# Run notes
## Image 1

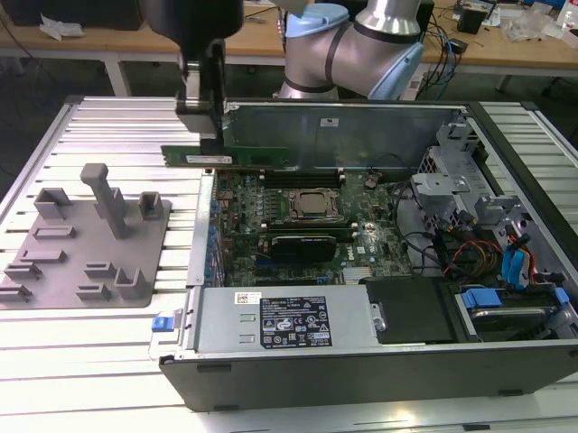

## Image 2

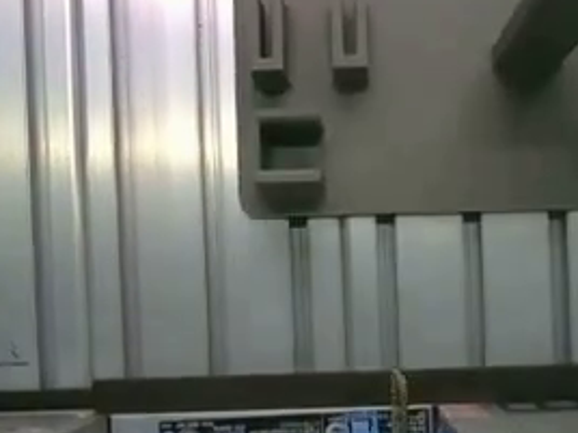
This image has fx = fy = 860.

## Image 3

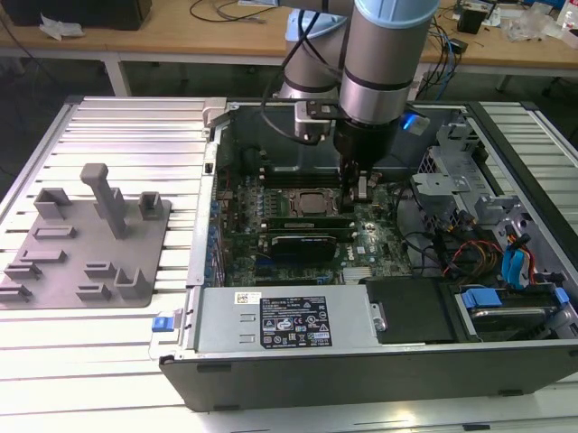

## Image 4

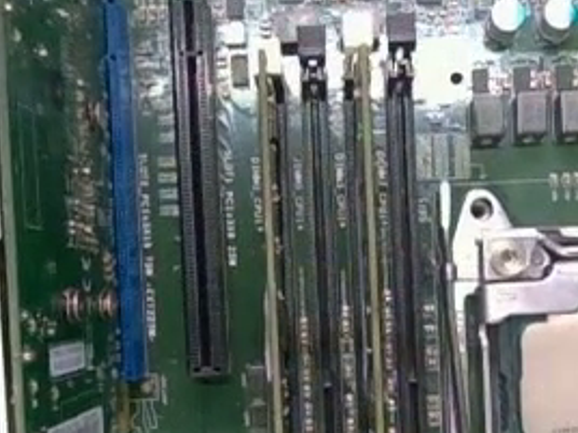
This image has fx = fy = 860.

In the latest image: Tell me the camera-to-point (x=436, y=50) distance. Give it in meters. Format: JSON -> {"estimate_m": 0.213}
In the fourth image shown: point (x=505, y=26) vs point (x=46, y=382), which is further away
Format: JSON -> {"estimate": "point (x=505, y=26)"}
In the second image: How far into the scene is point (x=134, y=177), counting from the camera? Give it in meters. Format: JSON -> {"estimate_m": 0.406}
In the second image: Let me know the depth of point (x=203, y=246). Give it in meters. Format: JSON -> {"estimate_m": 0.400}
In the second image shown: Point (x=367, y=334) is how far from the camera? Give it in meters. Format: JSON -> {"estimate_m": 0.389}
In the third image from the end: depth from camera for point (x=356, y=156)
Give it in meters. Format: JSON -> {"estimate_m": 0.393}
